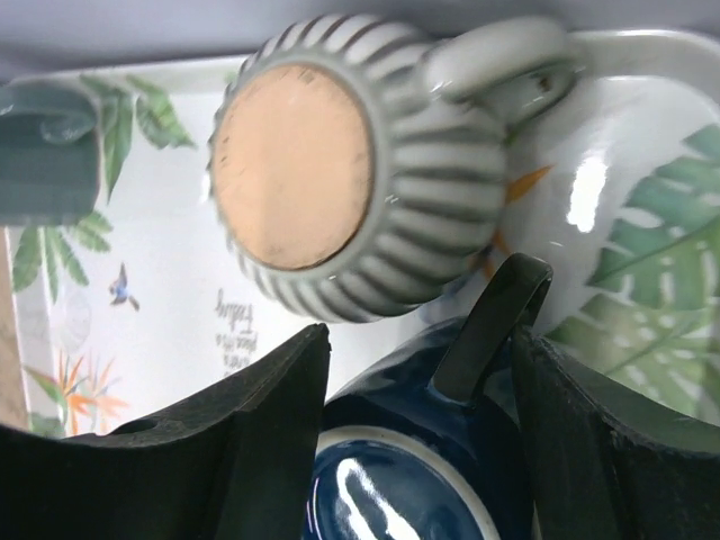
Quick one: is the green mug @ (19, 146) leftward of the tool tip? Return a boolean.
True

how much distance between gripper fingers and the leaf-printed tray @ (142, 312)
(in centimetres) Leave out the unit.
23.3

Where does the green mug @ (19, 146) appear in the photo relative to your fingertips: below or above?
Above

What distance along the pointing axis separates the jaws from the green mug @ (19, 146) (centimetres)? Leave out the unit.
15.3

